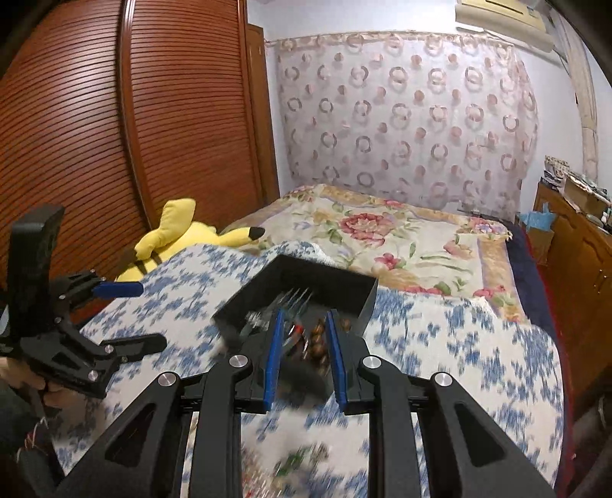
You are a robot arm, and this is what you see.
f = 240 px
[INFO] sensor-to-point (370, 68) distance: 1410 mm
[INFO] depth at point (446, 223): 1051 mm
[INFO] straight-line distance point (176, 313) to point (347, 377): 307 mm
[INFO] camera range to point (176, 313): 301 mm
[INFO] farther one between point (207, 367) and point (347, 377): point (207, 367)
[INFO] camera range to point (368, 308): 235 mm
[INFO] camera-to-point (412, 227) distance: 1046 mm
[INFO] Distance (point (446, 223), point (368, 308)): 1077 mm
